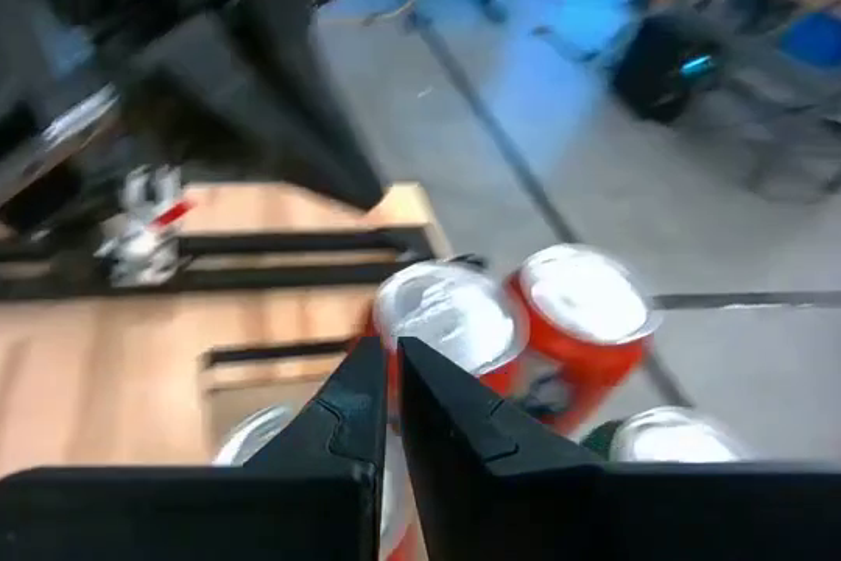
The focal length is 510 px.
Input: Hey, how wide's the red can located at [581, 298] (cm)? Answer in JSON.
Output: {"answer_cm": 6.1}
